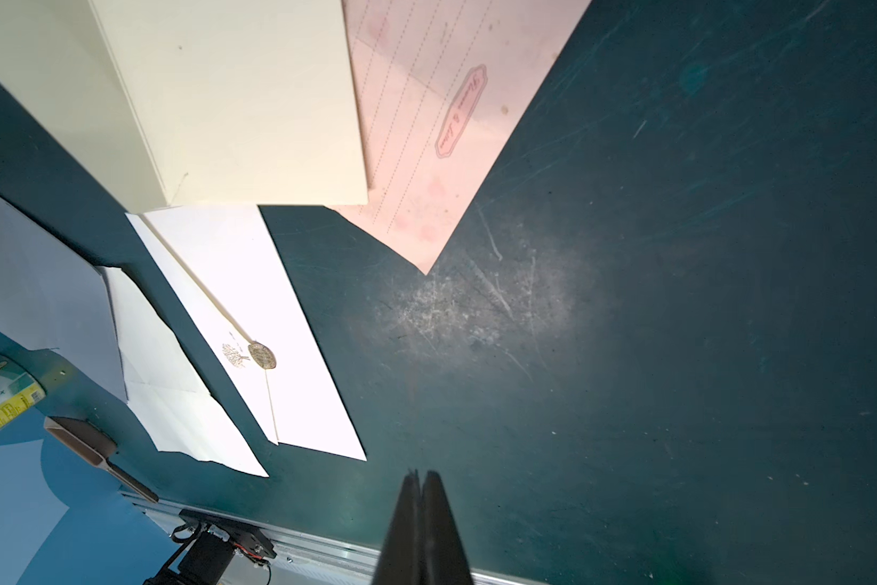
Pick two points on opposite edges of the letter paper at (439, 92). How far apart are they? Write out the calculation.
Actual size: about 7.1 cm
Edge pixels: (347, 38), (510, 135)
Apparent size = sqrt((510 - 347)^2 + (135 - 38)^2) = 190 px
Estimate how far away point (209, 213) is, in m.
0.212
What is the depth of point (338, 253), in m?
0.196
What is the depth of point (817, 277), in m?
0.128
